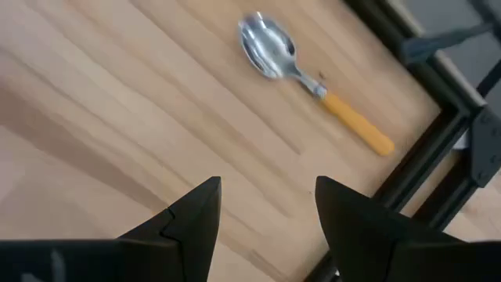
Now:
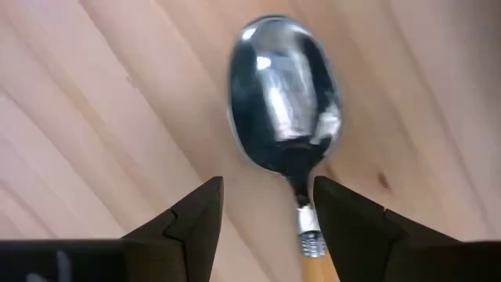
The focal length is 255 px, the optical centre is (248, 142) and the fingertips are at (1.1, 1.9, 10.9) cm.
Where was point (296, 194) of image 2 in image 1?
[296, 78]
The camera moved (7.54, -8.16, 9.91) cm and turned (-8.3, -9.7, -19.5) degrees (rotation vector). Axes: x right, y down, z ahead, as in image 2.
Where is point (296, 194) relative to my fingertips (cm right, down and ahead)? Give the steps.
In image 1: (296, 78)
Lens distortion: small
Corrected for the turn = (296, 78) rotated by (8.3, 9.7, 19.5) degrees = (373, 63)
Shift in y = 63 − 194 = -131 px
Pixels from centre = 63 − 142 = -79 px
Depth = (focal length × move down − pixels from centre × move ahead) ÷ shift = (255 × (-8.16) − (-79) × 9.91) ÷ (-131) = (-2080.8 − (-782.89)) ÷ (-131) = -1297.91 ÷ (-131) = 9.9 cm
Right of the camera = (x − centre x) × depth ÷ focal length = (296 − 248) × 9.9 ÷ 255 = 1.9 cm
Down from the camera = (y − centre y) × depth ÷ focal length = (194 − 142) × 9.9 ÷ 255 = 2.0 cm
Offset = (right, down, depth) − fingertips = (1.9, 2.0, 9.9) − (1.1, 1.9, 10.9) = (0.8, 0.1, -1.0) cm
Between the fingers? yes
